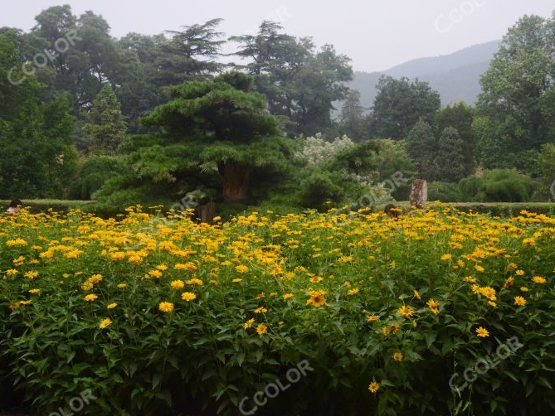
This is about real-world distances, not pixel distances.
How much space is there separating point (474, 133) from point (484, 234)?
3244 cm

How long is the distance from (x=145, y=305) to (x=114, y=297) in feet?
0.61

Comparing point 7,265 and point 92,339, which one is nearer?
point 92,339

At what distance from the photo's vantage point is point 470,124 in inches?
1364

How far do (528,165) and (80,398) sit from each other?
89.7ft

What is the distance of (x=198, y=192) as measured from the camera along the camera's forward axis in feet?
32.0

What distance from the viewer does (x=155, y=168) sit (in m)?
9.20

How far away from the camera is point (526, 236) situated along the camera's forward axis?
3442mm

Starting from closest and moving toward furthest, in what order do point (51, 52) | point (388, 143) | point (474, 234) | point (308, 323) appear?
1. point (308, 323)
2. point (474, 234)
3. point (388, 143)
4. point (51, 52)

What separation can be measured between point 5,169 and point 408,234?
15.7 m

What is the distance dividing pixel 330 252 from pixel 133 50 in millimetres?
38927

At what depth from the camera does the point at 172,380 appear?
293 cm

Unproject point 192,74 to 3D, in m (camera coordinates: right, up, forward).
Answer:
(-5.24, 8.31, 29.65)

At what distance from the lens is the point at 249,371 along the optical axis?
2.65 meters

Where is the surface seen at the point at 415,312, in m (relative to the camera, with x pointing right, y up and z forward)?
(0.78, -0.59, 2.67)

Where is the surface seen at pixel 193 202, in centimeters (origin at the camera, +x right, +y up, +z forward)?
(-171, 11, 979)

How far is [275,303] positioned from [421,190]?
8282mm

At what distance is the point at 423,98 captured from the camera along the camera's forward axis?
3966cm

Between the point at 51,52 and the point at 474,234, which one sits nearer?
the point at 474,234

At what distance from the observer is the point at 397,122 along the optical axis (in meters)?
40.1

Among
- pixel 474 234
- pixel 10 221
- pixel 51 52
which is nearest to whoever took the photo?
pixel 474 234

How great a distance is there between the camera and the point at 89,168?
19515 mm

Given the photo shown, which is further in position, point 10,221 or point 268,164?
point 268,164
